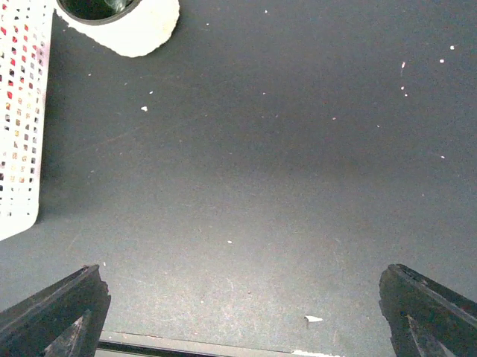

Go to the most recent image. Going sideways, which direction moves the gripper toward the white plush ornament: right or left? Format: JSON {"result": "left"}
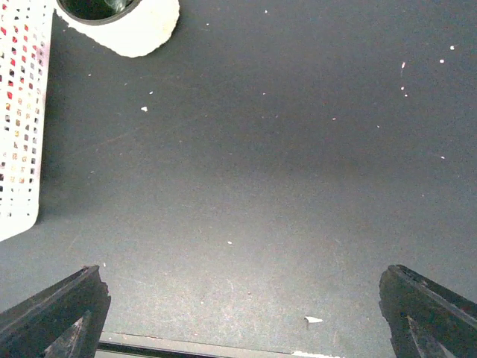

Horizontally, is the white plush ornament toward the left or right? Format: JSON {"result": "left"}
